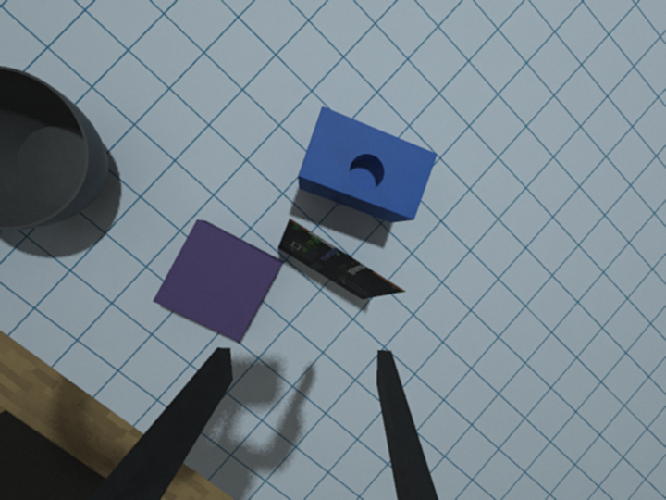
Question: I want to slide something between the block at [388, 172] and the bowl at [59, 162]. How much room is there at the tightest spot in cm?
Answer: 15.4

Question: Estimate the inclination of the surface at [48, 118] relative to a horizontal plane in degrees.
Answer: 53

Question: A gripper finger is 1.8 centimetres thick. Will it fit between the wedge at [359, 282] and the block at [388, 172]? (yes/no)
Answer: Yes

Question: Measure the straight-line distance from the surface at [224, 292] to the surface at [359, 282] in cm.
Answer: 12.3

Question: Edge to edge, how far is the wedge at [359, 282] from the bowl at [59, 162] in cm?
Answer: 15.0

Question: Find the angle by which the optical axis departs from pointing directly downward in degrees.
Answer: 7

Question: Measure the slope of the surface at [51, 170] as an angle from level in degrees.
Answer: 0

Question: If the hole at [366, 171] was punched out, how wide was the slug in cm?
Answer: 2.9

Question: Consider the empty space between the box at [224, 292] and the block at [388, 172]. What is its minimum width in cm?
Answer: 7.1

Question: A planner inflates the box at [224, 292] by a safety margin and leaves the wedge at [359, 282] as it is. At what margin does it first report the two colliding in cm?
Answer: 0.8

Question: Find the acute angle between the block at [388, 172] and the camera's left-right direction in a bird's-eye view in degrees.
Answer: 19

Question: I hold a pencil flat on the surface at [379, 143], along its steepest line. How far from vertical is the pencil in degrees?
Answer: 90

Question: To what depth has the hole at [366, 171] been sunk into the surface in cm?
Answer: 1.7

